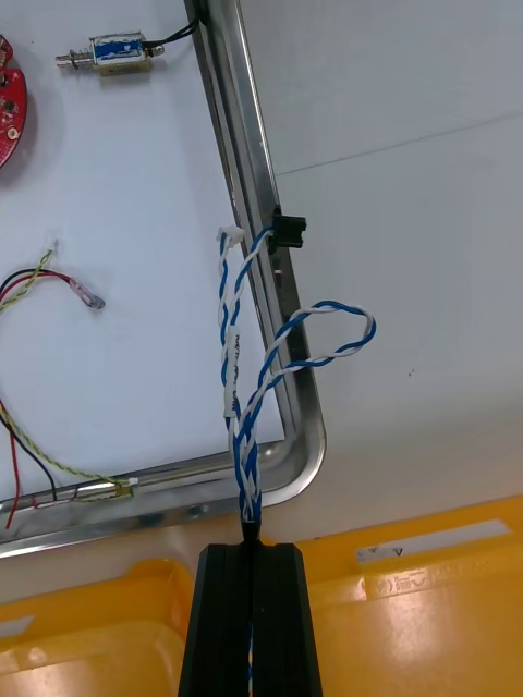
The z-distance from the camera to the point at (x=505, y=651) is 0.303m.
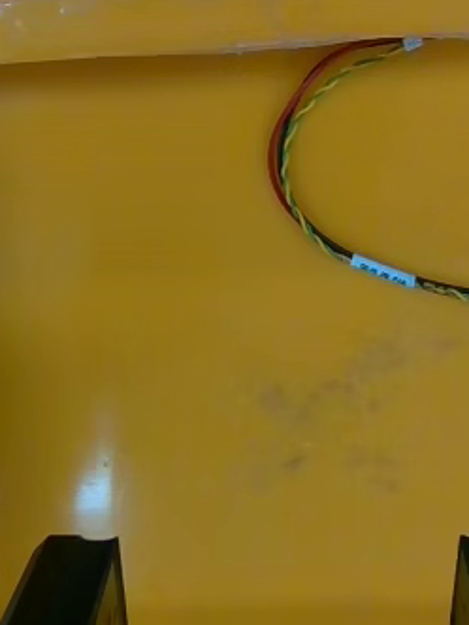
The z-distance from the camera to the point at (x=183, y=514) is 0.309m.
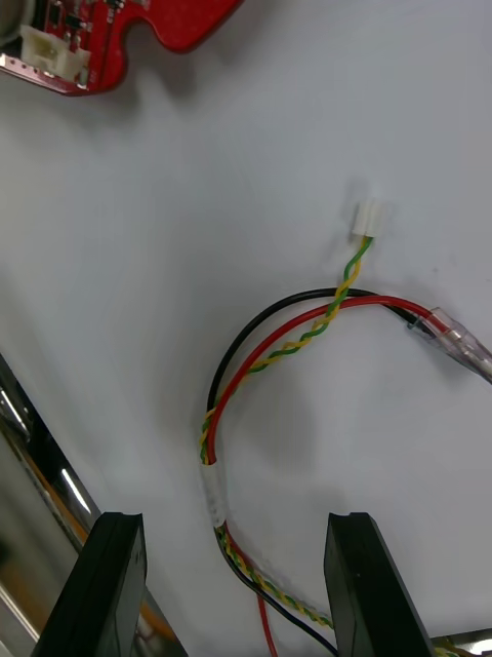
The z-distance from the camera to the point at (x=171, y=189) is 0.090m.
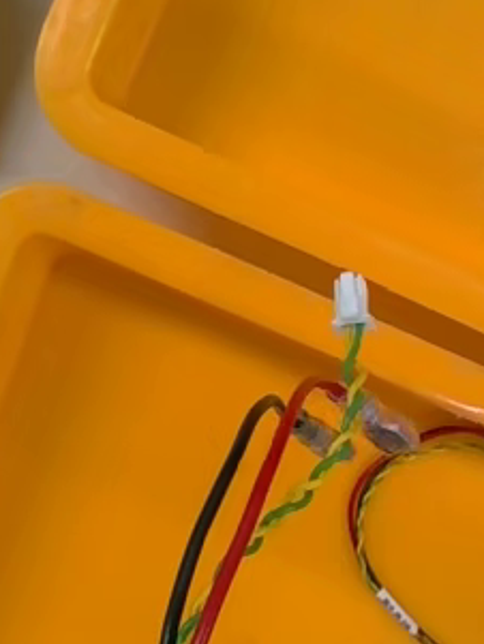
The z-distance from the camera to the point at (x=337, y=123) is 0.311m.
